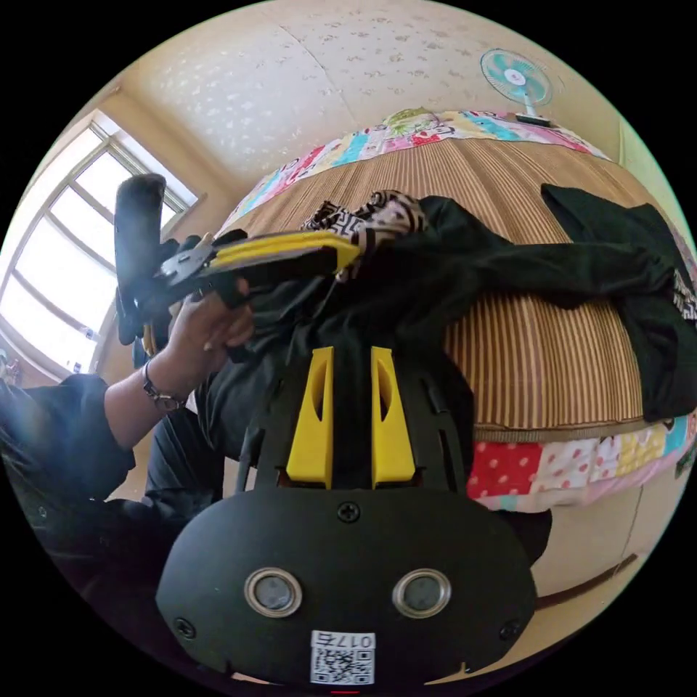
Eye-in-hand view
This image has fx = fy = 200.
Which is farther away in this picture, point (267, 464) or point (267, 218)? Looks like point (267, 218).
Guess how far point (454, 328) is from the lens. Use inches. Its depth is about 7.0 inches.
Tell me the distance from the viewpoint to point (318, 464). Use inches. 2.4 inches.
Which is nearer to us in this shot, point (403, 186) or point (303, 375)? Going with point (303, 375).
